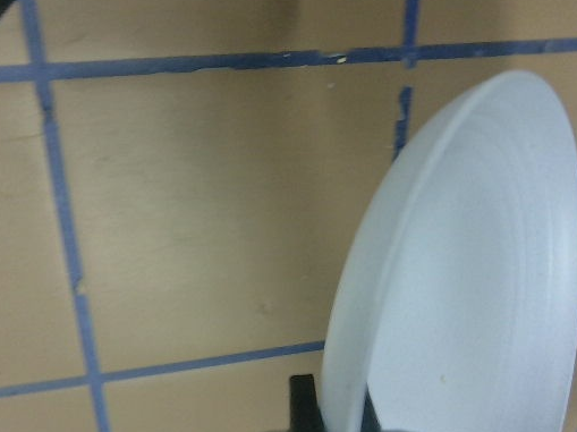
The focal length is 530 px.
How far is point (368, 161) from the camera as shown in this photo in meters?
0.39

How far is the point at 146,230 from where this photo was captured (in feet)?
1.24

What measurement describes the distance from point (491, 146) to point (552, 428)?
130 millimetres

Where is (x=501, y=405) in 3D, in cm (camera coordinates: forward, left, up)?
(21.4, -8.7, -7.7)

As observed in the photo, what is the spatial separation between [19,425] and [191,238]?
0.710ft

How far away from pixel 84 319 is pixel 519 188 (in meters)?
0.33

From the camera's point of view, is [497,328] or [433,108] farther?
[433,108]

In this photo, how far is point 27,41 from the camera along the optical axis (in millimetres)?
313

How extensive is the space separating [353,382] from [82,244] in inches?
11.64

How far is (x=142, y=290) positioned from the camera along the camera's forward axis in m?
0.40

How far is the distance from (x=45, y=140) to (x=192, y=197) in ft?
0.33

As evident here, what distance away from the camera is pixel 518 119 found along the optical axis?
0.17 metres

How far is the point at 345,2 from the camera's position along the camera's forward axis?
341 mm

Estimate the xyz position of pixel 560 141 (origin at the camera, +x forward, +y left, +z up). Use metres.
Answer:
(0.187, -0.096, 0.027)

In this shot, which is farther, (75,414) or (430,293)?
(75,414)

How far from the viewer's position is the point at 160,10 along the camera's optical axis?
32.1 centimetres

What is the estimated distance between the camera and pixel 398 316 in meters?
0.17

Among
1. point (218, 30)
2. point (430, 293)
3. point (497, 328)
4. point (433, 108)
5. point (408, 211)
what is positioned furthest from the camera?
point (433, 108)

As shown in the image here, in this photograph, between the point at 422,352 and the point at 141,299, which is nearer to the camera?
the point at 422,352

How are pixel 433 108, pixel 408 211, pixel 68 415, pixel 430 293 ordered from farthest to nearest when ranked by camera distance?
1. pixel 68 415
2. pixel 433 108
3. pixel 430 293
4. pixel 408 211

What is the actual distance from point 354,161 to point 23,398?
32.0 cm

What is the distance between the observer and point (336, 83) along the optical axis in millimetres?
362

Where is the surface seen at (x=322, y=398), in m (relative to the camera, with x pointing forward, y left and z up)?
(0.134, -0.009, -0.047)
